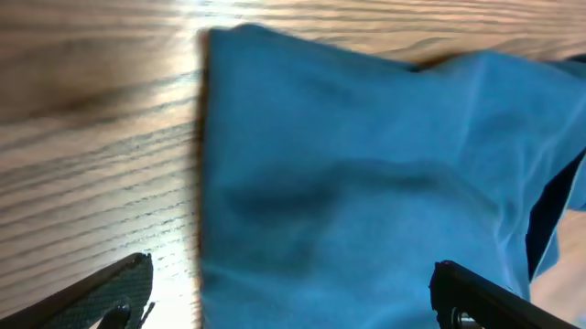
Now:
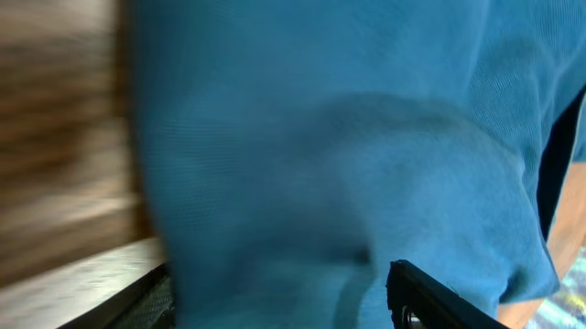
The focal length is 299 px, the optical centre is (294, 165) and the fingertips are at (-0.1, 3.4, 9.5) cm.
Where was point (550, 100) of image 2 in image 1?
[535, 168]
